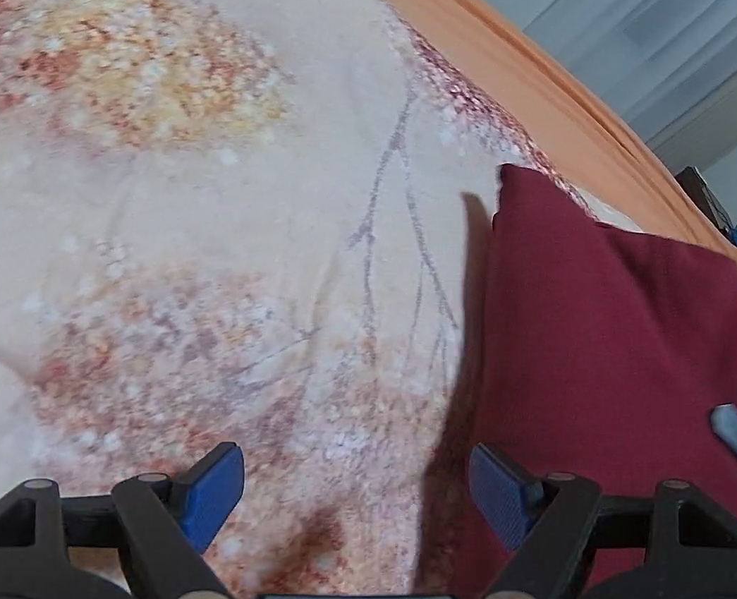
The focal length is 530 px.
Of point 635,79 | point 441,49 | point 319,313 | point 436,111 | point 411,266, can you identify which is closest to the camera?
point 319,313

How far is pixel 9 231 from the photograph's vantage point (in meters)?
0.147

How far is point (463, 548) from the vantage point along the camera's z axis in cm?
21.3

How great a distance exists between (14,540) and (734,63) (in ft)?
9.331

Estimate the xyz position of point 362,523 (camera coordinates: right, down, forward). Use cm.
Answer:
(-0.2, 8.9, 19.7)

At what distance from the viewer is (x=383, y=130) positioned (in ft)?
0.973

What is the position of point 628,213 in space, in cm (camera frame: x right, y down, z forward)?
(48.4, -16.5, 88.7)

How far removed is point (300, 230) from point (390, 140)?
98mm

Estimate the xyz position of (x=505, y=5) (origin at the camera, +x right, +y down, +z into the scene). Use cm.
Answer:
(59.4, -127.9, 196.4)

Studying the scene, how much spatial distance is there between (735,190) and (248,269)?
2.697 metres

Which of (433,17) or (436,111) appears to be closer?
(436,111)

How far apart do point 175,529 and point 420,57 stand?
33.2 cm

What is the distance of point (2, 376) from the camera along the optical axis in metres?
0.131

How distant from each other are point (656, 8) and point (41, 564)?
2.587 meters

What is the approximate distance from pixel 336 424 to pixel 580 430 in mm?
95

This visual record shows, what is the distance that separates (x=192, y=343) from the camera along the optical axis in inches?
7.09

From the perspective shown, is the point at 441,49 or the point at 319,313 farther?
the point at 441,49

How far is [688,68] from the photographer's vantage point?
78.04 inches

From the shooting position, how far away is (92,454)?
0.469 feet

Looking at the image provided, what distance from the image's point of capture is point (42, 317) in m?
0.145

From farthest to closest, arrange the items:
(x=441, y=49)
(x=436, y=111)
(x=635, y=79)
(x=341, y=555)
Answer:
1. (x=635, y=79)
2. (x=441, y=49)
3. (x=436, y=111)
4. (x=341, y=555)

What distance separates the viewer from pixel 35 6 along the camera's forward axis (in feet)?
0.568
